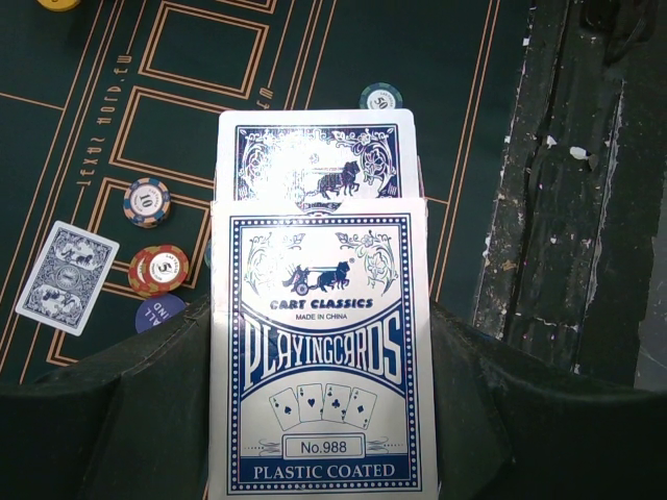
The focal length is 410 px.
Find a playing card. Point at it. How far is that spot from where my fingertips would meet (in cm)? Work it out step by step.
Where the fingertips would meet: at (320, 303), depth ~ 14.9 cm
Playing card: at (70, 270), depth ~ 36.1 cm
Ahead = object depth - fingertip depth = 36.1 - 14.9 = 21.2 cm
Right of the fingertips ~ -22.6 cm
Down from the fingertips ~ -0.3 cm
Straight-line distance = sqrt(ahead**2 + right**2 + down**2) = sqrt(21.2**2 + (-22.6)**2 + (-0.3)**2) = 31.0 cm
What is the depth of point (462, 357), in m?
0.09
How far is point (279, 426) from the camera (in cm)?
7.1
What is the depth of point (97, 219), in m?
0.37
